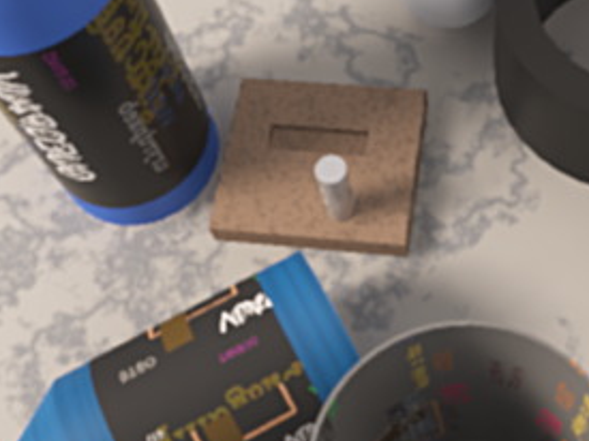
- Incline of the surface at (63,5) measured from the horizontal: 90 deg
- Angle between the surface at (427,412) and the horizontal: 85 deg
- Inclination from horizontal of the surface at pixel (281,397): 38 deg
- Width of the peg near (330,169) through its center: 1.0 cm
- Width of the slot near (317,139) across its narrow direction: 1.0 cm
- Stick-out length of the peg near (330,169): 3.0 cm
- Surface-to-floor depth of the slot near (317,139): 0.3 cm
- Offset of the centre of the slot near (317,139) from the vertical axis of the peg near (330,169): 2.9 cm
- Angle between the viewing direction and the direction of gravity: 26 deg
